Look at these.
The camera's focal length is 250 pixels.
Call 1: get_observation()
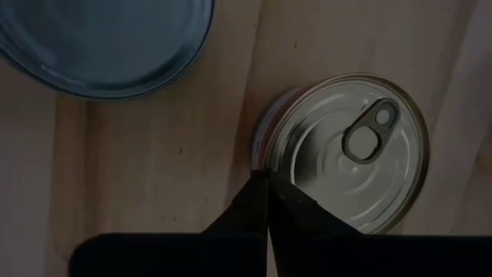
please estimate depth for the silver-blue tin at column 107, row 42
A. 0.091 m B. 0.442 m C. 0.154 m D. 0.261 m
A.

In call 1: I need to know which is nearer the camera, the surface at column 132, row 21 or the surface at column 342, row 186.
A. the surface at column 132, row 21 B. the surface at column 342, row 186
A.

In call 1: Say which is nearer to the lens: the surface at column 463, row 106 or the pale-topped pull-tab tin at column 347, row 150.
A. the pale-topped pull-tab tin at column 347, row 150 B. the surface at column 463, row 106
A.

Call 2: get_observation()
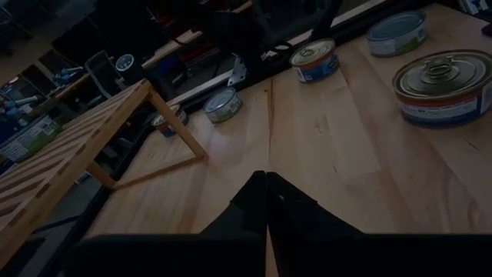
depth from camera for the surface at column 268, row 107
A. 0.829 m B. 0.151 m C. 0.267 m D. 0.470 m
D.

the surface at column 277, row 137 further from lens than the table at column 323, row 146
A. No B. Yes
B.

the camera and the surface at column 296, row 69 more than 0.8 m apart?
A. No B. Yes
A.

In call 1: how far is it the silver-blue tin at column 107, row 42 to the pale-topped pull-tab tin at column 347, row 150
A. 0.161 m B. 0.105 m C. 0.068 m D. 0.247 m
B.

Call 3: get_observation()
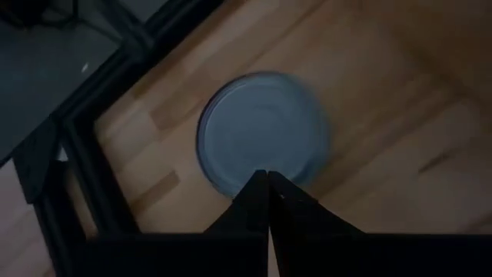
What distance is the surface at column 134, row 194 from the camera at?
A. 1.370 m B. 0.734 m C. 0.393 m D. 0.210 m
D.

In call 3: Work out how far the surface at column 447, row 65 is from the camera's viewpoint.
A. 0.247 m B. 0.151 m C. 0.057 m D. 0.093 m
B.

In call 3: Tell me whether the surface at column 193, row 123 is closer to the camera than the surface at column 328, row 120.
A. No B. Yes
A.

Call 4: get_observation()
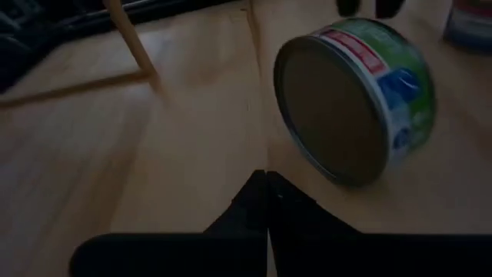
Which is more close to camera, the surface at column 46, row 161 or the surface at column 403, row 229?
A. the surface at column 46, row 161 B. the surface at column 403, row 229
B.

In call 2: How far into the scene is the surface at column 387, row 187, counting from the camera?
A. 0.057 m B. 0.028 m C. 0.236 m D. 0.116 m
C.

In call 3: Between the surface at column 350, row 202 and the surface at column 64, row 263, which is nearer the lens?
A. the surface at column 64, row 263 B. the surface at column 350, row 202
B.

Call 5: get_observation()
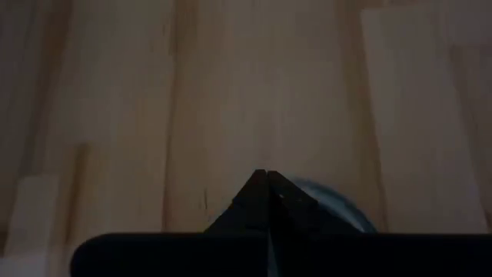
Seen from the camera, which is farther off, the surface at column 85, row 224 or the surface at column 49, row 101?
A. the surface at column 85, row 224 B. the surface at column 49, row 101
B.

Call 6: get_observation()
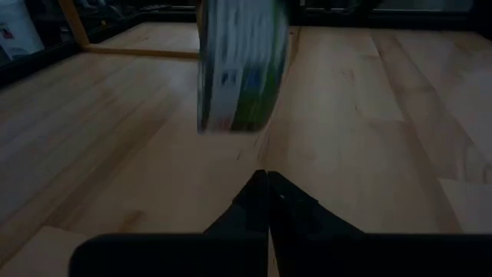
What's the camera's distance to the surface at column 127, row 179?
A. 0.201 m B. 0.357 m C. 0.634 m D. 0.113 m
A.

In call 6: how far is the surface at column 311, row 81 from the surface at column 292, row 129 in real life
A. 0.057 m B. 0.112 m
B.

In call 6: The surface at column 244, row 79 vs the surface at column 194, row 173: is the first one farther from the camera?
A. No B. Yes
A.

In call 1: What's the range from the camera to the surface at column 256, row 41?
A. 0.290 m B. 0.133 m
B.

